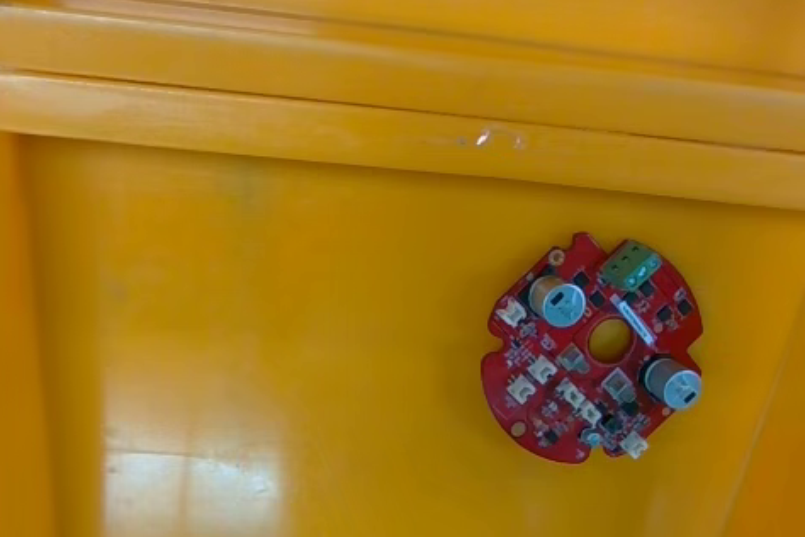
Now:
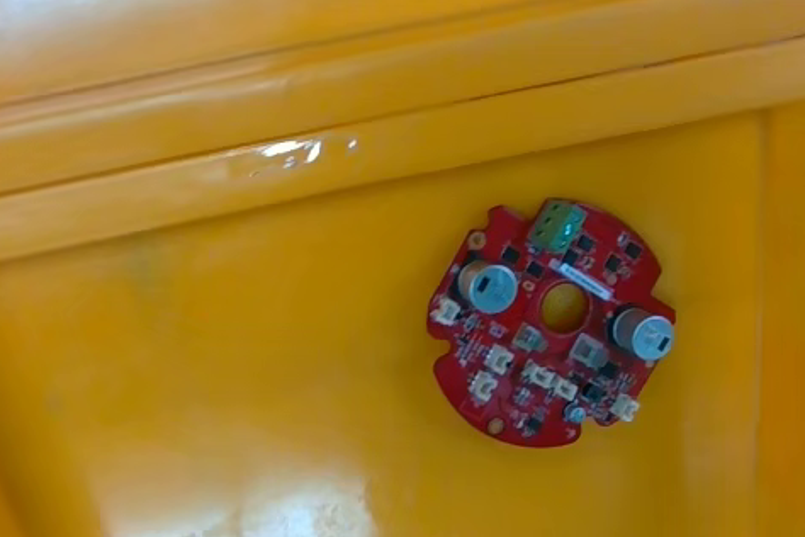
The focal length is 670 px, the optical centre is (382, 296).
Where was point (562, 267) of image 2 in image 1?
[621, 304]
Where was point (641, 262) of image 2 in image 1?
[687, 319]
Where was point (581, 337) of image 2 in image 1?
[616, 371]
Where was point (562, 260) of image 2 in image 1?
[622, 298]
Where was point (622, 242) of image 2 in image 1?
[678, 297]
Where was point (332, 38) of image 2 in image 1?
[490, 37]
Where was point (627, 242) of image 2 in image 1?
[682, 298]
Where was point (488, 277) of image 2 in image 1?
[562, 293]
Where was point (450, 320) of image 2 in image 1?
[514, 322]
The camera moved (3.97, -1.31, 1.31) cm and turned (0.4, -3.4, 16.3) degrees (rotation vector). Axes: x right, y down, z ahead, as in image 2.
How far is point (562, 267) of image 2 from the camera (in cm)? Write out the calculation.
Match in image 1: (621, 304)
Lens distortion: small
Corrected for the turn = (621, 304) rotated by (-0.4, 3.4, -16.3) degrees = (659, 234)
Parallax in x = 659 - 562 = 97 px
Pixels from centre = 659 - 382 = 277 px
Depth = (focal length * move right - pixels from centre * move ahead) / parallax = (670 * 3.97 - 277 * 1.31) / 97 = (2659.9 - 362.87) / 97 = 2297.03 / 97 = 23.7 cm
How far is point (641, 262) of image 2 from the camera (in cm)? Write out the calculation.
Match in image 1: (687, 319)
Lens distortion: small
Corrected for the turn = (687, 319) rotated by (-0.4, 3.4, -16.3) degrees = (730, 230)
Parallax in x = 730 - 641 = 89 px
Pixels from centre = 730 - 382 = 348 px
Depth = (focal length * move right - pixels from centre * move ahead) / parallax = (670 * 3.97 - 348 * 1.31) / 89 = (2659.9 - 455.88) / 89 = 2204.02 / 89 = 24.8 cm
